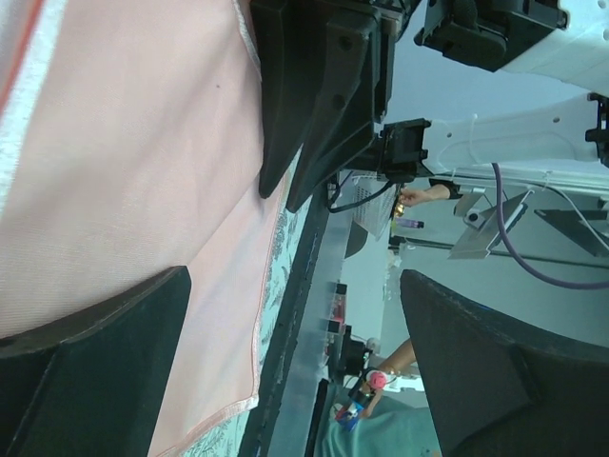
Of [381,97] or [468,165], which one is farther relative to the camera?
[468,165]

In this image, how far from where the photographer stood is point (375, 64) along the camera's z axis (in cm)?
20.4

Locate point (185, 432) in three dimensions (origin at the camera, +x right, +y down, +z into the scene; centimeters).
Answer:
(-5.8, 10.5, 19.3)

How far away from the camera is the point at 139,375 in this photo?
0.105m

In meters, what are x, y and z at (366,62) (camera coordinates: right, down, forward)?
(0.037, -0.090, 0.197)

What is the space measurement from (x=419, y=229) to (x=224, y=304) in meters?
3.019

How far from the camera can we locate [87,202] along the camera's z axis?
0.363 ft

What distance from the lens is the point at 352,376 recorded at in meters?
1.169

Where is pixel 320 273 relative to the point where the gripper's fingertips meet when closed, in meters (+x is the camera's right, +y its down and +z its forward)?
(0.039, 0.050, 0.460)

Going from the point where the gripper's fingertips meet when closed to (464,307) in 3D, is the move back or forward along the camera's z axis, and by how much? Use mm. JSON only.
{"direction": "back", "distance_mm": 49}

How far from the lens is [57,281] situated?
10.4 centimetres

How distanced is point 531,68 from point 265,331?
1.005 ft

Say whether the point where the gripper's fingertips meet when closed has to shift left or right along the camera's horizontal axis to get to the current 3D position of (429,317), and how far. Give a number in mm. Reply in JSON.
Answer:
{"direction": "right", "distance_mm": 43}

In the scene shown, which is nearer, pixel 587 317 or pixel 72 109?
pixel 72 109

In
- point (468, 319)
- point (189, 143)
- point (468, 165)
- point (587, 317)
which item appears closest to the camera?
point (468, 319)

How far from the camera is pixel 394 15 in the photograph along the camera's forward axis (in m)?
0.186

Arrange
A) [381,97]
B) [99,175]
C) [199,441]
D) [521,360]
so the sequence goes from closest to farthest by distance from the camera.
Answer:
[521,360] → [99,175] → [199,441] → [381,97]

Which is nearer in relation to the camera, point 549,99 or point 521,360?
point 521,360

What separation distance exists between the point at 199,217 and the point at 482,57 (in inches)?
9.32

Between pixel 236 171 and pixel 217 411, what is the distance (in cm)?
15.0

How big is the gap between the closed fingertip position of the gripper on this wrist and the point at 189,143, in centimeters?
7.3

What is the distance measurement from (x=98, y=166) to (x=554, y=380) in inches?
4.88

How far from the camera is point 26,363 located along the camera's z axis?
61 millimetres

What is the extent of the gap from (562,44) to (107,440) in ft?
1.131

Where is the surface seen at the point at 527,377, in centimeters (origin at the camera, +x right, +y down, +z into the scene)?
(4.2, 2.7, 6.8)

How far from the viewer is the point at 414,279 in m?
0.134

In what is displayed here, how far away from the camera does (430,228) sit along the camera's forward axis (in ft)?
10.000
